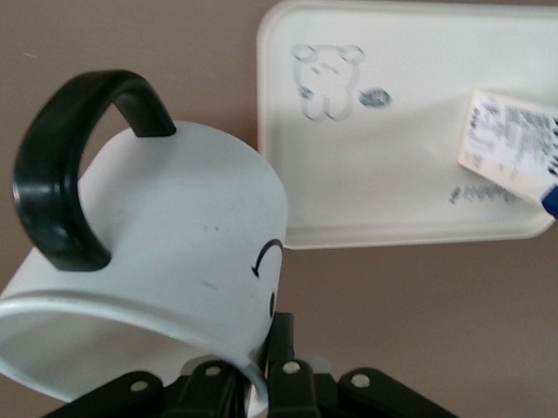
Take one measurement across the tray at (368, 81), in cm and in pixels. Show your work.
Real span ≈ 22.2 cm
Edge pixels: (427, 3), (427, 242)
Span in pixels = 242 - 3 = 239 px
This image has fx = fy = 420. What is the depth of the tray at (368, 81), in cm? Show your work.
Distance = focal length × real span / span in pixels = 420 × 22.2 / 239 = 39.0 cm
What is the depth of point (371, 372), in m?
0.112
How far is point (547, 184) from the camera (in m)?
0.301
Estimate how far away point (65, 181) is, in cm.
9.4
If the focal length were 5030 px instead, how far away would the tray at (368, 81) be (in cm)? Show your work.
Distance = focal length × real span / span in pixels = 5030 × 22.2 / 239 = 467.2 cm
